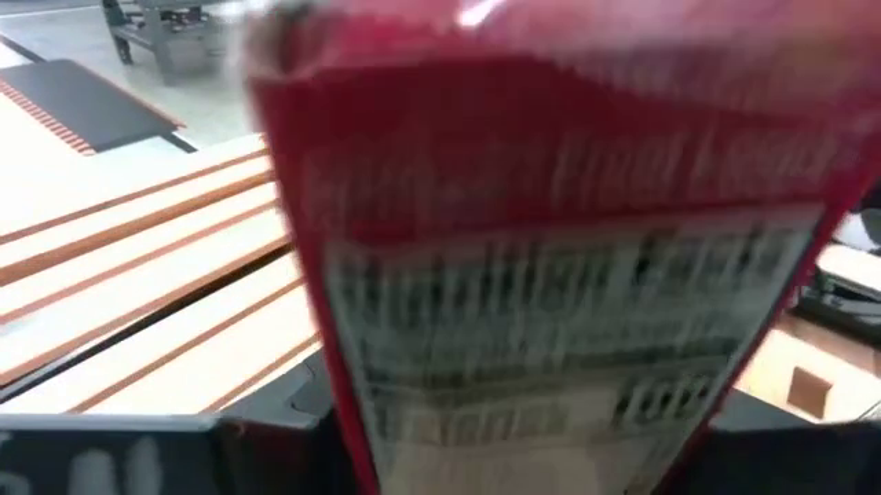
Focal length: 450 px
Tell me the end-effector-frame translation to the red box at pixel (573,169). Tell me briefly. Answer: I'd say 0.2 centimetres to the right, 4.8 centimetres up and 5.4 centimetres back.
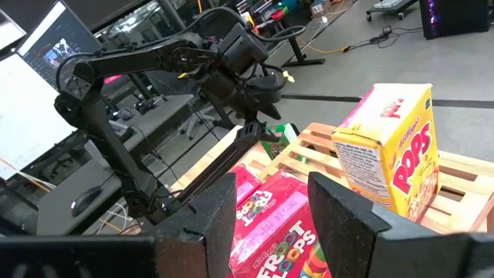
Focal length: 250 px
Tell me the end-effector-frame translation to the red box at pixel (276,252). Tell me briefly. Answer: I'd say 0.5 centimetres to the right, 6.6 centimetres down and 2.6 centimetres forward.
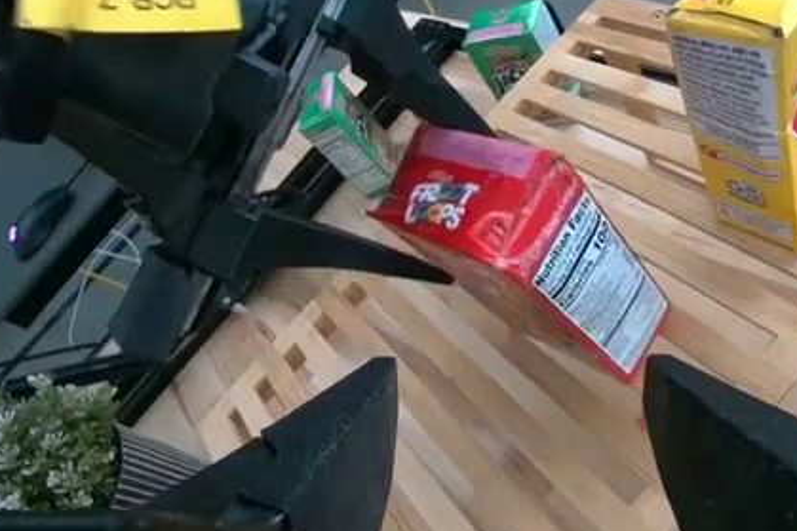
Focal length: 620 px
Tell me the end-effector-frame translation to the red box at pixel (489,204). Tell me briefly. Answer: I'd say 0.4 centimetres to the left, 0.8 centimetres up and 9.4 centimetres forward.
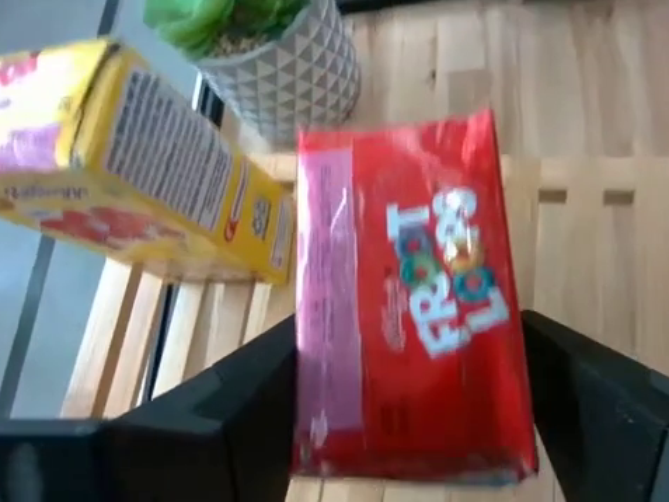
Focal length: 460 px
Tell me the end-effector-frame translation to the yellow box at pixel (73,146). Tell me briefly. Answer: I'd say 8.9 centimetres to the left, 4.2 centimetres up and 2.1 centimetres forward.
